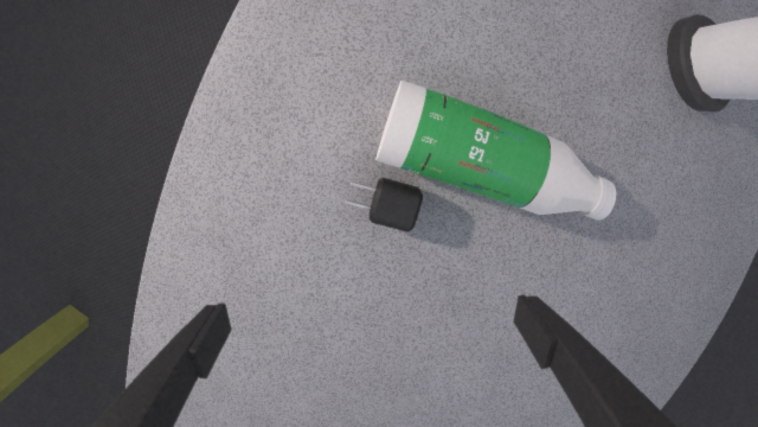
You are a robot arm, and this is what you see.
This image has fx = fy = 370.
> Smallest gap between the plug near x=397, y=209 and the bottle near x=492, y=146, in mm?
11
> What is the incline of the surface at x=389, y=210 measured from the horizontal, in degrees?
1
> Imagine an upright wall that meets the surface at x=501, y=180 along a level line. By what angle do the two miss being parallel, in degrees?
60
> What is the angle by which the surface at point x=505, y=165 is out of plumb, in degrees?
82
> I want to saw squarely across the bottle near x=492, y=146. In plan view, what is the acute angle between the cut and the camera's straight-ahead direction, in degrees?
17
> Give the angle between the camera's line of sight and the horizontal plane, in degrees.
77
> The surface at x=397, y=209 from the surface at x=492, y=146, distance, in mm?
71
